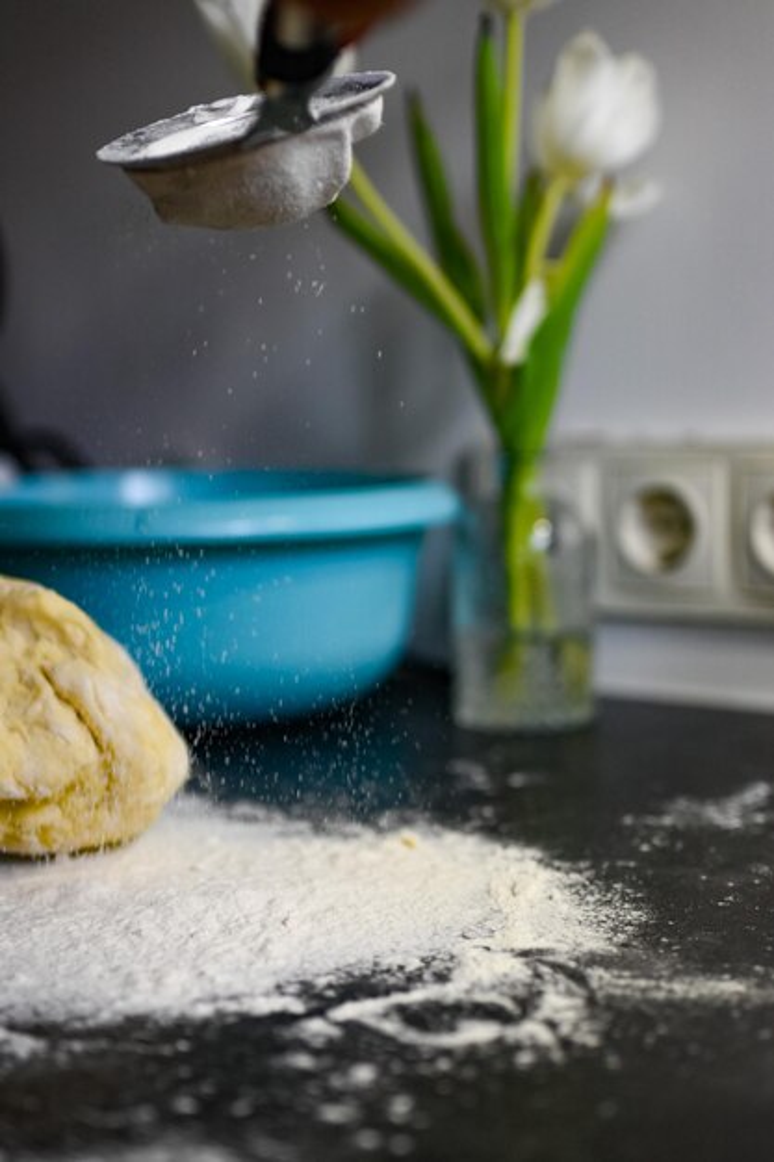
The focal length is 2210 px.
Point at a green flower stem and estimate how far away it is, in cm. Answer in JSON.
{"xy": [424, 268], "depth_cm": 113.5}
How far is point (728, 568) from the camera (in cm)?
115.3
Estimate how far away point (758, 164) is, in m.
1.14
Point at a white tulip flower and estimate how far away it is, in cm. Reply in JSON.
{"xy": [596, 112], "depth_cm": 109.9}
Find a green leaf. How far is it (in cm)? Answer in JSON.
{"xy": [494, 171], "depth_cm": 112.7}
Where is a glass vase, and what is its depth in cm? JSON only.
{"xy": [520, 602], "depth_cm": 113.3}
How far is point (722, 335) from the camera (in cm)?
115.5
